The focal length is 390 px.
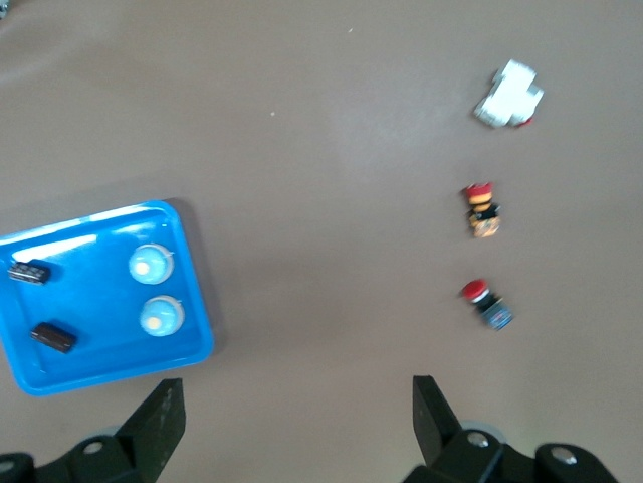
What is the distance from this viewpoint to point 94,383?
620mm

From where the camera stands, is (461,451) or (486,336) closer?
(461,451)

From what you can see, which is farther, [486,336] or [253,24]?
[486,336]

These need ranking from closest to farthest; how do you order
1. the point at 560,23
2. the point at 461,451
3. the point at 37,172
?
1. the point at 461,451
2. the point at 560,23
3. the point at 37,172

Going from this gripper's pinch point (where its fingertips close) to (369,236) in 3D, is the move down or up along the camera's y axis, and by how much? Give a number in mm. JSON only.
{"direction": "up", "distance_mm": 69}

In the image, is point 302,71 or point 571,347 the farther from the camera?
point 571,347

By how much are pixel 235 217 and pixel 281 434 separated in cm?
37.5

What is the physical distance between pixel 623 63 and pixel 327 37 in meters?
0.438

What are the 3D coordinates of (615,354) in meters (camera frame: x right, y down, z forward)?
(0.476, 0.182, 0.629)

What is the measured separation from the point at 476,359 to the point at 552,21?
0.526 m

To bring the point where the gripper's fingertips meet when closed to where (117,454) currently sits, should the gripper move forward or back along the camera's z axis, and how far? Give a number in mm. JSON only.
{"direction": "back", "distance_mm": 63}

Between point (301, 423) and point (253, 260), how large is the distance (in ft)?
0.953

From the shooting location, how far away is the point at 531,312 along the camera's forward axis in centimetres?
62.3

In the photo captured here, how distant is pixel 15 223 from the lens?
0.620 metres

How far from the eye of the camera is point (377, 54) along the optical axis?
57.4cm

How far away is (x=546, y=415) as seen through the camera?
0.647 metres

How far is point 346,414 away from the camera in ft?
2.143

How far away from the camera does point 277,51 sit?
57.6 cm

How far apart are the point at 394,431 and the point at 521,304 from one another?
29.9 centimetres

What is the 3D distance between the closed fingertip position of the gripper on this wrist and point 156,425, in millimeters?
59

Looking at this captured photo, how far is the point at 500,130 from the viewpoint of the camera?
0.585 metres

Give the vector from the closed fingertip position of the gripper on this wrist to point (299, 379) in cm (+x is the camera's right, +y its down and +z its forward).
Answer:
(-2.9, 16.8, 48.3)

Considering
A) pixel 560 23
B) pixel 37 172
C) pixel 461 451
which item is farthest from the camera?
pixel 37 172

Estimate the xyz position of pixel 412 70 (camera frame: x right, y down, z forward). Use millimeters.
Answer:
(132, -256, 576)

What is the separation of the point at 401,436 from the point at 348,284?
0.281 m

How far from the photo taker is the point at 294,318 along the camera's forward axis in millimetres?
632

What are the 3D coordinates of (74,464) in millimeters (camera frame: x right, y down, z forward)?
(-63, 56, 97)
